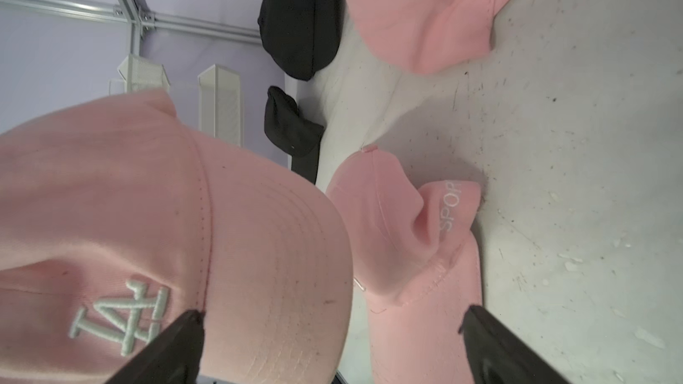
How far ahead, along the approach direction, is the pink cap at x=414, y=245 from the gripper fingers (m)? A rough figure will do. I'd say 0.09 m.
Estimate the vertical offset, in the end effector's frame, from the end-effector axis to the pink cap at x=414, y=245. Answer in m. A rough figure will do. Move 0.04 m down.
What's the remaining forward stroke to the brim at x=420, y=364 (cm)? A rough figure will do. The brim at x=420, y=364: 8 cm.
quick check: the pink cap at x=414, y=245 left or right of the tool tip Right.
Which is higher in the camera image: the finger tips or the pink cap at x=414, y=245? The pink cap at x=414, y=245 is higher in the camera image.
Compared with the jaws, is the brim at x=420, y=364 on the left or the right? Right for the brim at x=420, y=364.
